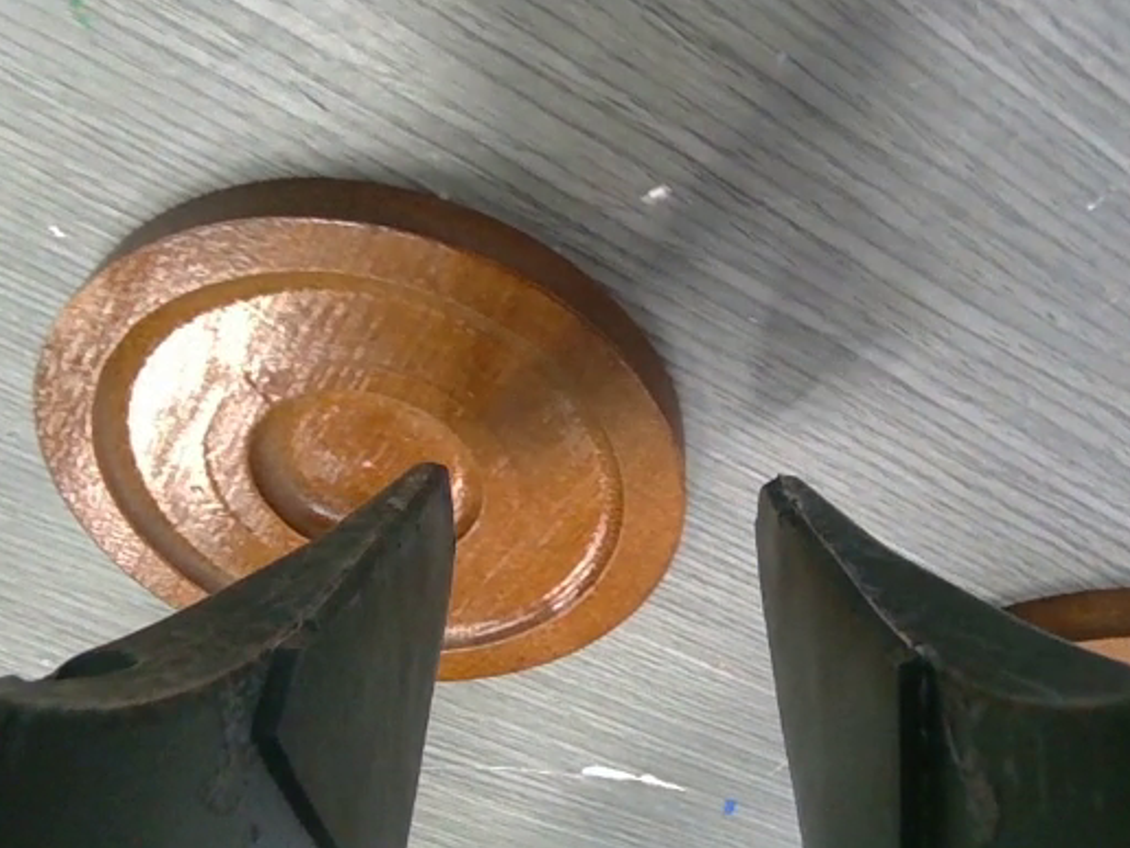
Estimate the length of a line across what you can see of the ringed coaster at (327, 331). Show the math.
Actual size ≈ 10.3 cm
Edges: (52, 330), (684, 505)
Apparent size = √((684 − 52)² + (505 − 330)²) = 656 px
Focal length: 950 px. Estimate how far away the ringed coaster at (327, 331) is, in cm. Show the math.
Depth = focal length × actual size / apparent size = 950 × 10.3 / 656 = 14.9 cm
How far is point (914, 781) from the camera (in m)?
0.070
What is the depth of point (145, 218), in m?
0.142
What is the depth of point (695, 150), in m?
0.131
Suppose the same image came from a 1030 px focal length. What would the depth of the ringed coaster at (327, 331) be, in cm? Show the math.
Depth = focal length × actual size / apparent size = 1030 × 10.3 / 656 = 16.2 cm
